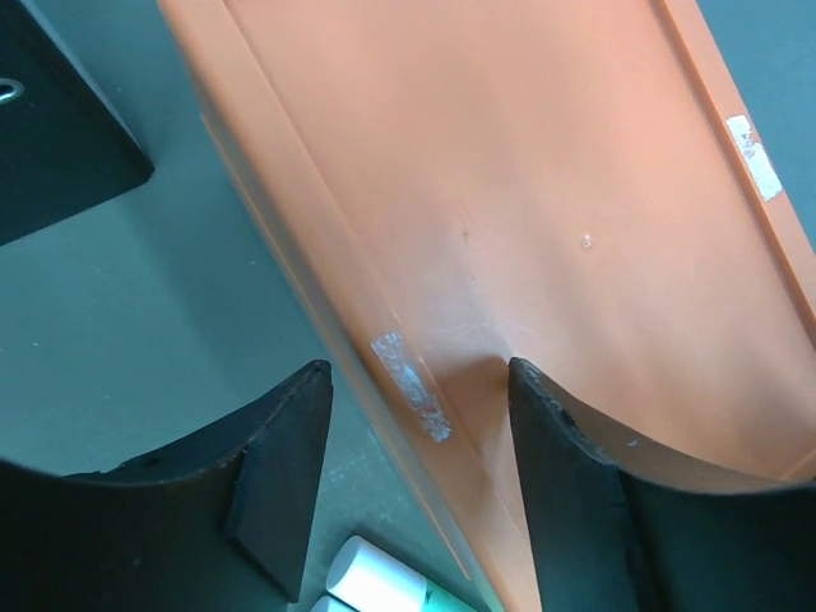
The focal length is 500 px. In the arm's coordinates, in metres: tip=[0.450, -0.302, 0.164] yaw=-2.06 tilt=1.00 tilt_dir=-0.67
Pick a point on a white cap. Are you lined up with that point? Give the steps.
White cap: at (375, 583)
Where the gripper would land if lowered vertically: (417, 370)
Error right in the picture ≈ 0.008 m, after correcting for the viewing angle (in raw pixels, the point is left of the landing spot)
Error up in the picture ≈ -0.110 m
Picture right, in the arm's axes = (cos(yaw), sin(yaw)) = (cos(-2.06), sin(-2.06)) = (-0.470, -0.883)
Picture up, in the arm's axes = (-sin(yaw), cos(yaw)) = (0.883, -0.470)
Move = error right · picture right + error up · picture up = 0.008 · (-0.470, -0.883) + (-0.110) · (0.883, -0.470) = (-0.101, 0.045) m
New position = tip + move = (0.450, -0.302) + (-0.101, 0.045) = (0.349, -0.257) m
Distance to move = √((-0.101)² + 0.045²) = 0.111 m
Lined up (within 0.02 m)? 0.111 ≥ 0.02, so no
